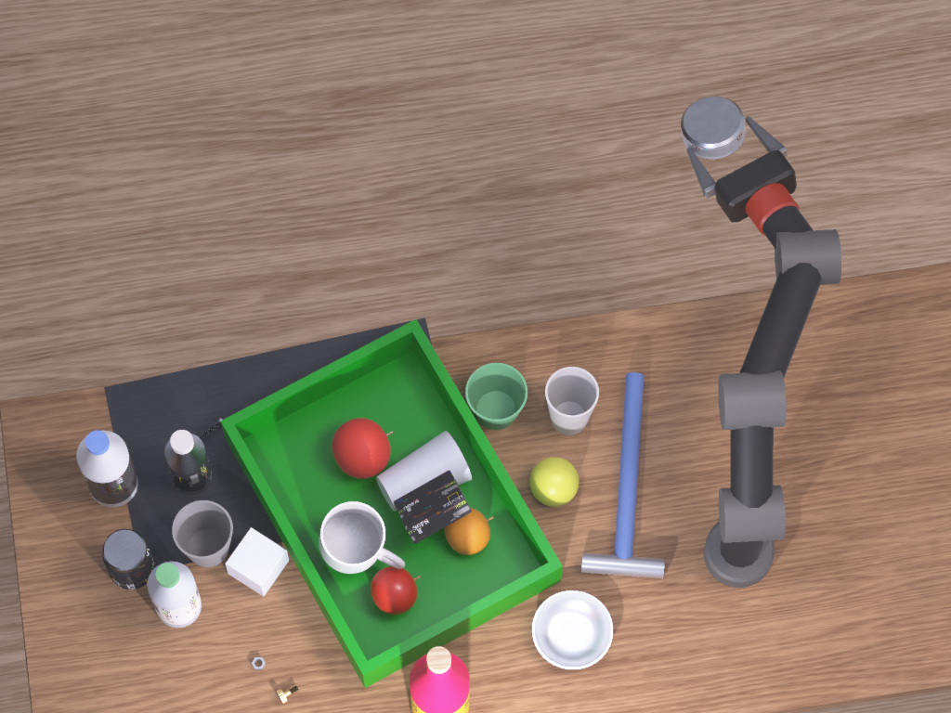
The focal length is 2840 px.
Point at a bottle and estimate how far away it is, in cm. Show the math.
Location: (107, 468)
Edge pixels: (83, 477), (130, 459)
Span in the image = √((130 − 83)² + (477 − 459)²) = 50 px
True span ≈ 6.5 cm
Depth = focal length × true span ÷ span in the image = 2840 × 6.5 ÷ 50 = 369.2 cm
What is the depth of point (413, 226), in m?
4.752
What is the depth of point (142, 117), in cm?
481.8
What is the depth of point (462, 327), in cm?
469.2
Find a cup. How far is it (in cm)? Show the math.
Location: (571, 399)
Edge pixels: (555, 428), (582, 369)
Span in the image = √((582 − 555)² + (428 − 369)²) = 65 px
True span ≈ 9.0 cm
Depth = focal length × true span ÷ span in the image = 2840 × 9.0 ÷ 65 = 393.2 cm
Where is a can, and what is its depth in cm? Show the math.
Location: (713, 127)
Edge pixels: (709, 96), (717, 158)
Span in the image = √((717 − 709)² + (158 − 96)²) = 63 px
True span ≈ 8.8 cm
Depth = focal length × true span ÷ span in the image = 2840 × 8.8 ÷ 63 = 396.7 cm
